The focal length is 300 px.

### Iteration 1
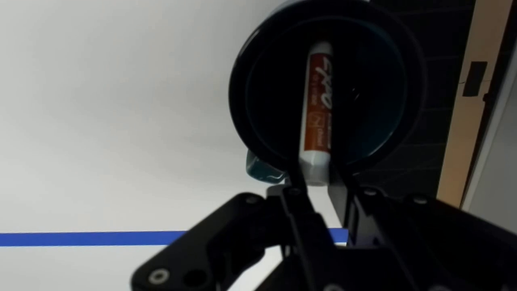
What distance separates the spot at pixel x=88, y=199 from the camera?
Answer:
approximately 32.3 cm
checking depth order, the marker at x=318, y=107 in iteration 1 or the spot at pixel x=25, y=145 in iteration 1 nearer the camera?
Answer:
the marker at x=318, y=107 in iteration 1

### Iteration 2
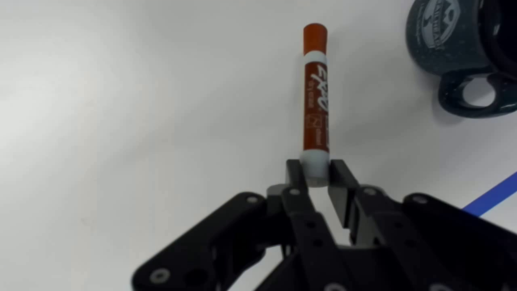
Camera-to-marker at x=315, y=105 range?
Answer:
approximately 18.1 cm
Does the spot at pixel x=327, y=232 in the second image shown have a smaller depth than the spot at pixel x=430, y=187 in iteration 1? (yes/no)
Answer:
yes
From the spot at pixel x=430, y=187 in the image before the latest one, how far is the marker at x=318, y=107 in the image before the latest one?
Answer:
approximately 19.1 cm
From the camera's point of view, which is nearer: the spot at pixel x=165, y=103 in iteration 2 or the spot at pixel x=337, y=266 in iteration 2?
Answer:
the spot at pixel x=337, y=266 in iteration 2
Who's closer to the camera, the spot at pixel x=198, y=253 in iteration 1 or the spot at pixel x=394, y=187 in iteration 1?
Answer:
the spot at pixel x=198, y=253 in iteration 1
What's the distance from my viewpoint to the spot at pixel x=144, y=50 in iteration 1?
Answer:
approximately 23.9 cm
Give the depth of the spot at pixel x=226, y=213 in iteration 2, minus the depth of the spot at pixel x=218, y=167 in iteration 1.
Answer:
-18.3 cm
